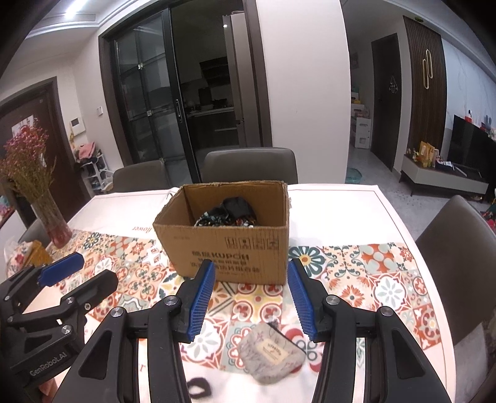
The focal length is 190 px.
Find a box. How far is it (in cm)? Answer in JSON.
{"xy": [245, 255], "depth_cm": 30.6}
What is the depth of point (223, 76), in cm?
283.9
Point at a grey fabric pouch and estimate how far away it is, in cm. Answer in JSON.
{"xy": [269, 356], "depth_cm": 23.0}
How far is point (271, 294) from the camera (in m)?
0.344
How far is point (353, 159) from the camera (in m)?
2.618
